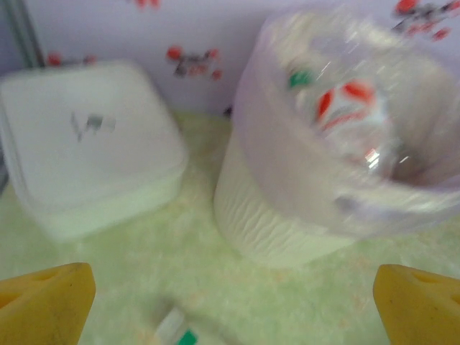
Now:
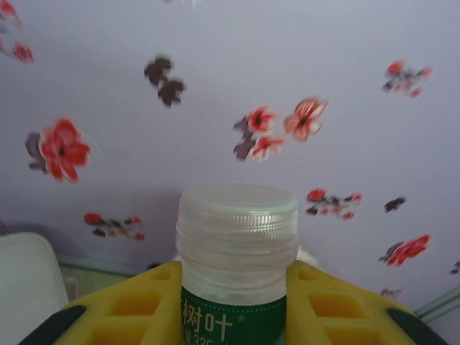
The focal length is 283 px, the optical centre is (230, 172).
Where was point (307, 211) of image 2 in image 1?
[392, 31]
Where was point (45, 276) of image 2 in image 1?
[144, 94]
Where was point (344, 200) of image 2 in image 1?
[440, 10]
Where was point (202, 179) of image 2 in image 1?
out of view
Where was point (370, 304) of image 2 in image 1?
on the gripper
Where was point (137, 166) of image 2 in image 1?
out of view
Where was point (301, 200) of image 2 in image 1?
[387, 15]
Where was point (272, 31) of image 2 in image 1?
out of view
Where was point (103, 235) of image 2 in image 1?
[183, 74]
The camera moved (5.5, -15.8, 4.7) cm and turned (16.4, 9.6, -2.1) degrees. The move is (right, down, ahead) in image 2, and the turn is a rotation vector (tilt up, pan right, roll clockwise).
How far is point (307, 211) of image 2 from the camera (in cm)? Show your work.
Match in image 1: (392, 31)
Lens distortion: small
Without the rotation = (392, 31) rotated by (-16.4, -9.6, 2.1) degrees = (326, 132)
Parallax in y = 132 - 211 = -79 px
Pixels from centre = 132 - 172 = -40 px
Depth = (focal length · move down - pixels from centre · move ahead) / parallax = (283 · (-15.8) - (-40) · 4.7) / (-79) = (-4471.4 - (-188)) / (-79) = -4283.4 / (-79) = 54.2 cm
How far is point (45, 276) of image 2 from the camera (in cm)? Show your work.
Match in image 1: (144, 94)
Lens distortion: small
Without the rotation = (144, 94) rotated by (-16.4, -9.6, 2.1) degrees = (95, 171)
Parallax in y = 171 - 276 = -105 px
Pixels from centre = 171 - 172 = -1 px
Depth = (focal length · move down - pixels from centre · move ahead) / parallax = (283 · (-15.8) - (-1) · 4.7) / (-105) = (-4471.4 - (-4.7)) / (-105) = -4466.7 / (-105) = 42.5 cm
